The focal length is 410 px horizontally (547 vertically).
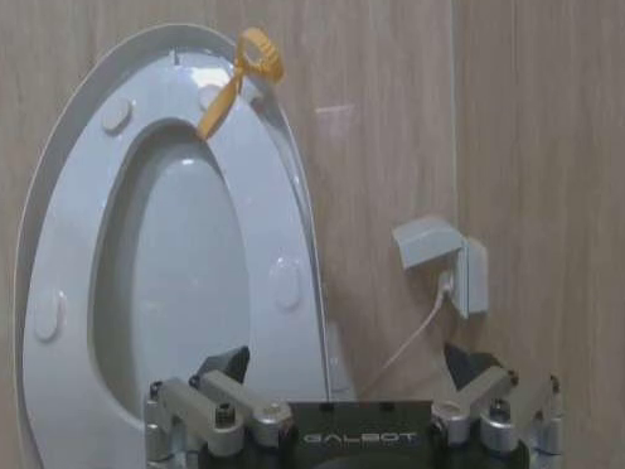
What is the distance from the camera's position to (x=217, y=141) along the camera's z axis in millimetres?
523

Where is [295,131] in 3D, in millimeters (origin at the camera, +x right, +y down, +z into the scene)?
(-33, -153, 807)

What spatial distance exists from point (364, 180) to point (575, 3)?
0.448m

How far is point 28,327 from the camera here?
1.658 ft

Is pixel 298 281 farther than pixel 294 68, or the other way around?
pixel 294 68

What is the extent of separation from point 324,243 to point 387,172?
16.7 cm

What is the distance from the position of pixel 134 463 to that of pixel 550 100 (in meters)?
0.610

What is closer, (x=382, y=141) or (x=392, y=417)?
(x=392, y=417)

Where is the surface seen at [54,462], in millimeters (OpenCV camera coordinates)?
(-326, 216, 528)

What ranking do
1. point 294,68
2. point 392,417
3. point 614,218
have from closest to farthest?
point 392,417
point 614,218
point 294,68

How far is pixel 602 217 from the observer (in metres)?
0.388

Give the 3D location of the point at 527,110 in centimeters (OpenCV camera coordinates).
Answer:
(28.4, -12.3, 52.0)

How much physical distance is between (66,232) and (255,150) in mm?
247

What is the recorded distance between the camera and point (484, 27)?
63.7 centimetres

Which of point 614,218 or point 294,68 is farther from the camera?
point 294,68

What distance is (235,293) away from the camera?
549 millimetres

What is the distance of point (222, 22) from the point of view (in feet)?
2.577

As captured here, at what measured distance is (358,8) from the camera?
77.5cm

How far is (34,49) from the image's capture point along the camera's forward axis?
0.809 meters

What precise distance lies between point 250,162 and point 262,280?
115 millimetres

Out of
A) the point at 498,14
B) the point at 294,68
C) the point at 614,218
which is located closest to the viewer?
the point at 614,218

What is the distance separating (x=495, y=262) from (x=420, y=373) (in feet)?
0.919

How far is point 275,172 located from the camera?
20.37 inches
